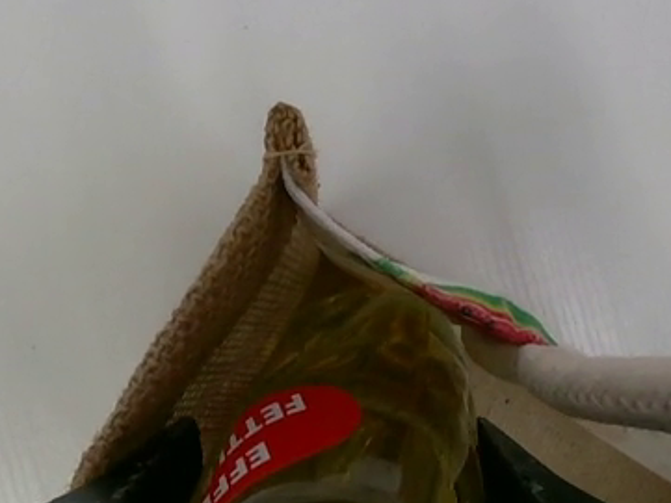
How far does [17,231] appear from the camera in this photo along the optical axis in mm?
269

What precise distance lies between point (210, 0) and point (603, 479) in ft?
0.73

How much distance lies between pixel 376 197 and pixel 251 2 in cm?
8.3

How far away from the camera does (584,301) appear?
0.26 meters

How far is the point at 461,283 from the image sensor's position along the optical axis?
0.26 m

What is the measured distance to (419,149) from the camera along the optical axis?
0.874 feet

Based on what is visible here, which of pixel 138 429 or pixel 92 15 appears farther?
pixel 92 15

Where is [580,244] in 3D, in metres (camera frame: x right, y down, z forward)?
(0.088, -0.003, 0.262)

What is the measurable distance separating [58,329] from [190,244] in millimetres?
58

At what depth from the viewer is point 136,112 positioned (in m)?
0.27

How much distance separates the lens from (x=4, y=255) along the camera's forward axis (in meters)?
0.27

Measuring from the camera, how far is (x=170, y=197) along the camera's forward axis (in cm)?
26.8

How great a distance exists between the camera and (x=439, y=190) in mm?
265

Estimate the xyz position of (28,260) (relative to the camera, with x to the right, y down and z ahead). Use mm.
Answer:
(-112, 4, 268)

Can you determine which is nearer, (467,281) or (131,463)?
(131,463)

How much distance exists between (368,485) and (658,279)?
7.96 inches

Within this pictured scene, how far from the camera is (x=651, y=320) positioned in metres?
0.26

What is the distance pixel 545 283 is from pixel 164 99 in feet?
0.50

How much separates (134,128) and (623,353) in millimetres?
194

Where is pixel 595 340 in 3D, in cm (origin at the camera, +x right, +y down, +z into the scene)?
(9.4, 3.2, 25.9)

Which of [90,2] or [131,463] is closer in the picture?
[131,463]
